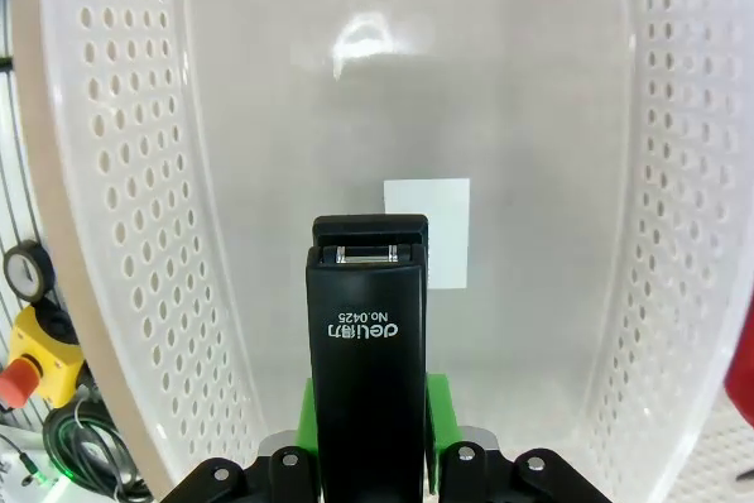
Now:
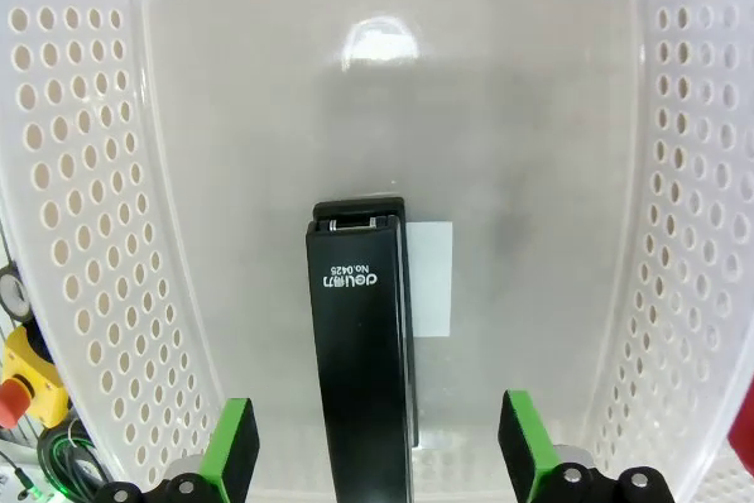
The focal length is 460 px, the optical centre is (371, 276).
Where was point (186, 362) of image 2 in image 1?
[220, 339]
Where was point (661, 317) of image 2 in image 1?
[654, 291]
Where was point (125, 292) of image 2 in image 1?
[172, 272]
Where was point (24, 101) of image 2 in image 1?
[91, 93]
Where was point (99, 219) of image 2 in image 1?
[151, 204]
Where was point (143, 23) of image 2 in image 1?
[186, 18]
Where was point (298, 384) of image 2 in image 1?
hidden
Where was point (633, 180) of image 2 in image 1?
[629, 170]
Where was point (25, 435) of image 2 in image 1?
[29, 419]
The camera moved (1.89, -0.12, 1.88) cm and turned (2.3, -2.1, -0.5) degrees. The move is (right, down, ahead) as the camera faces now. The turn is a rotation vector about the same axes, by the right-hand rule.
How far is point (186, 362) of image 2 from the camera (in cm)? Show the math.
Match in image 1: (220, 339)
Lens distortion: too large to triangulate
Depth ≈ 18.9 cm
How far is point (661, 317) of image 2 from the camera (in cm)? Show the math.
Match in image 1: (654, 291)
Lens distortion: too large to triangulate
Depth ≈ 14.8 cm
